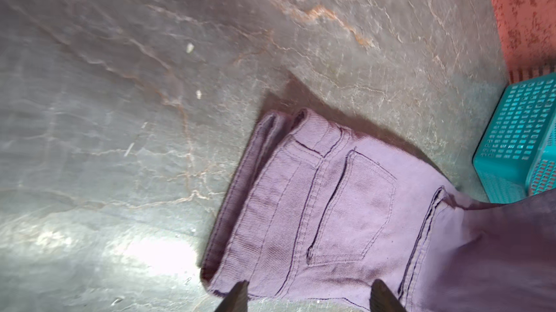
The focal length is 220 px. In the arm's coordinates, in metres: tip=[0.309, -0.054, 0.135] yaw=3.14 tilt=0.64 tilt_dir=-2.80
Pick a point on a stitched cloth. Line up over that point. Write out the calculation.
Stitched cloth: at (338, 214)
Spot straight below the gripper: (229, 197)
Offset right in the picture ≈ 0.115 m
Offset up in the picture ≈ -0.042 m
Picture right, in the arm's axes = (cos(yaw), sin(yaw)) = (cos(3.14), sin(3.14)) = (-1.000, 0.002)
Picture up, in the arm's axes = (-sin(yaw), cos(yaw)) = (-0.002, -1.000)
Move = offset right * picture right + offset up * picture up = 0.115 * (-1.000, 0.002) + (-0.042) * (-0.002, -1.000) = (-0.115, 0.042) m
Target = tip + move = (0.309, -0.054) + (-0.115, 0.042) = (0.194, -0.012) m
Length of the move = sqrt((-0.115)^2 + 0.042^2) = 0.122 m
Lined up already (within 0.02 m)? 0.122 >= 0.02, so no
